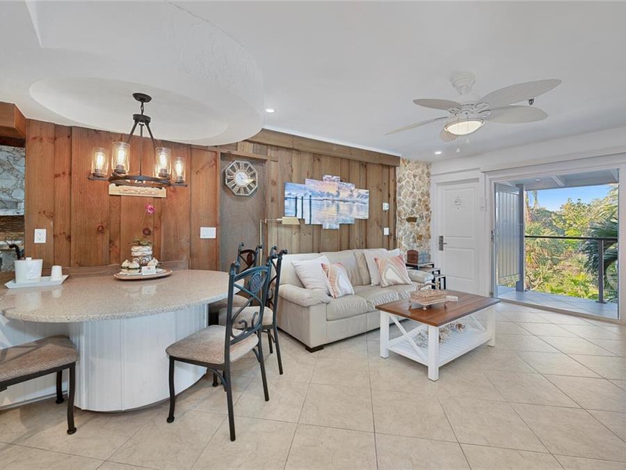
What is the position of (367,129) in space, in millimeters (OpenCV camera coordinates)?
(696, -1357, 3641)

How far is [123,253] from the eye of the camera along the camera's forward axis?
8.69 feet

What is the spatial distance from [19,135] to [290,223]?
2.54 metres

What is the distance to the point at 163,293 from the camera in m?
1.77

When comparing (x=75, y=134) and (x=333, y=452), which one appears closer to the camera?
(x=333, y=452)

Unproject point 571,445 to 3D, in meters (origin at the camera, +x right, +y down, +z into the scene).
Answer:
(1.45, 1.19, 1.65)

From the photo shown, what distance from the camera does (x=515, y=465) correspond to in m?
1.50

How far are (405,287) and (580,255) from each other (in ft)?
11.2

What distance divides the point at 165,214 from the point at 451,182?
4.88 meters

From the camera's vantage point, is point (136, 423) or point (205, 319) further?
point (205, 319)

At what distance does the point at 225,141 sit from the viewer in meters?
2.87

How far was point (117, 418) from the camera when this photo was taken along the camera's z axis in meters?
1.75

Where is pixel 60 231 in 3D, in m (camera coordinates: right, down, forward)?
(-2.26, -0.03, 2.39)

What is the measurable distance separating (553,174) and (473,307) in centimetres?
298

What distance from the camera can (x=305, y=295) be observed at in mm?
2790

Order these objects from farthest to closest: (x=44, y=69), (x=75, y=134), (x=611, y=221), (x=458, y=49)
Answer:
(x=611, y=221) > (x=75, y=134) > (x=458, y=49) > (x=44, y=69)

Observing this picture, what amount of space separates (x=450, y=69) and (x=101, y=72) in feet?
7.93

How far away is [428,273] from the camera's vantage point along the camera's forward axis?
13.6 feet

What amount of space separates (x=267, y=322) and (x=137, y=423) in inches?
42.0

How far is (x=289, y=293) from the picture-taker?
2.96m

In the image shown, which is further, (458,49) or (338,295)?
(338,295)

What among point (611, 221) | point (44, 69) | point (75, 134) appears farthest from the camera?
point (611, 221)

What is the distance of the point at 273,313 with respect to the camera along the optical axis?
7.97 ft
